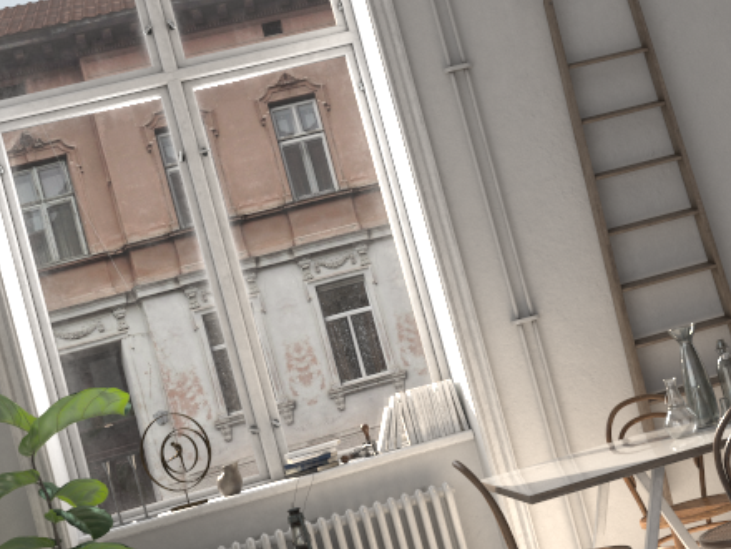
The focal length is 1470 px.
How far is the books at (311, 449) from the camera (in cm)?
667.8
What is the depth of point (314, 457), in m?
6.65
